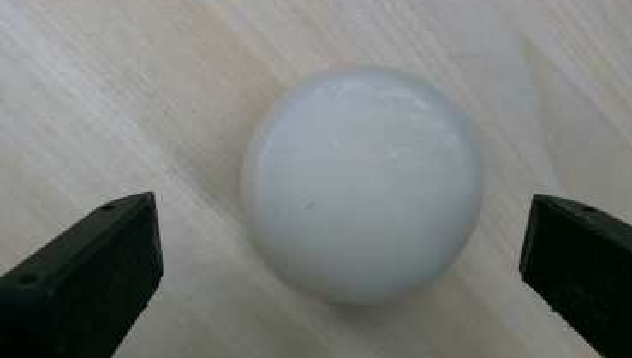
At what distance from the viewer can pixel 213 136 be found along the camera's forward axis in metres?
0.126

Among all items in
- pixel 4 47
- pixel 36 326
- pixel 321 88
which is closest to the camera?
pixel 36 326

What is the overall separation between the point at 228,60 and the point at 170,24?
2.2 cm

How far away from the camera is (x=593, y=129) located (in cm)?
13.3

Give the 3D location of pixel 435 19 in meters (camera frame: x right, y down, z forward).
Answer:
(0.040, -0.053, 0.124)

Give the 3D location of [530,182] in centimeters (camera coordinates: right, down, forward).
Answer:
(7.6, 0.1, 13.4)

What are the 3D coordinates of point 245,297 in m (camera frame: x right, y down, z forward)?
(-0.026, 0.043, 0.135)

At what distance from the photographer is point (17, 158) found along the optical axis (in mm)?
123

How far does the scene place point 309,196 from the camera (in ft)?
0.301

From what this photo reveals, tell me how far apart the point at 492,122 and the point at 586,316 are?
2.90 inches

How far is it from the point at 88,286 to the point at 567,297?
0.092 meters

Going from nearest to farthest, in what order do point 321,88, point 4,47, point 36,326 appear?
point 36,326 → point 321,88 → point 4,47

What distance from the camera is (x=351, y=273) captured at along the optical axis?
0.313 ft

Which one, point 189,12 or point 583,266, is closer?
point 583,266

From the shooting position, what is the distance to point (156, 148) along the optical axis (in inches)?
4.92

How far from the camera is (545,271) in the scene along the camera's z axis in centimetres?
8.3

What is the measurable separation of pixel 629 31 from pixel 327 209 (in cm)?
12.3

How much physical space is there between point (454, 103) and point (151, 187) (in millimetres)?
108

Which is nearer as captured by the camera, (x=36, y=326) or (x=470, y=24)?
(x=36, y=326)

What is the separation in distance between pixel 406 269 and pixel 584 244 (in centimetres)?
3.9

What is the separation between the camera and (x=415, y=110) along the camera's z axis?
94 millimetres

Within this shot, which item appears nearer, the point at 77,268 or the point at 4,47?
the point at 77,268

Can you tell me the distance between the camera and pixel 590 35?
0.418 feet
